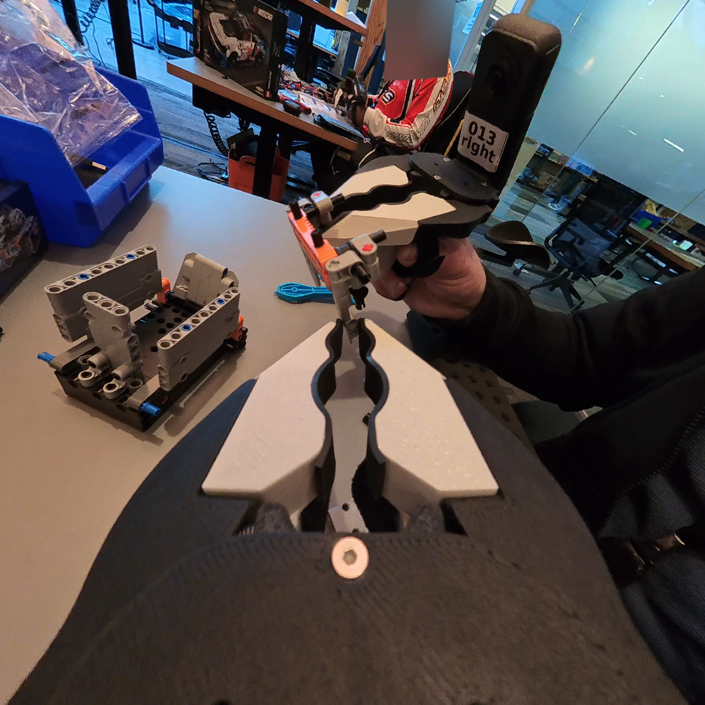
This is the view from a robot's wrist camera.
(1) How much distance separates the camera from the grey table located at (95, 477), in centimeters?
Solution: 16.9 cm
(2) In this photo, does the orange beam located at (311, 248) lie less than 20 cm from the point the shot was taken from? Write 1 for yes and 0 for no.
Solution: 1
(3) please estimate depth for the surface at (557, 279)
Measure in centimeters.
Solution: 265.9 cm
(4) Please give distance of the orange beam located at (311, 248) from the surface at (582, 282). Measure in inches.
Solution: 158.7 in
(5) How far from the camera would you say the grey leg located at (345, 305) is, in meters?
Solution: 0.129 m
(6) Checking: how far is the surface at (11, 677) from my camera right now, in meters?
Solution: 0.118 m
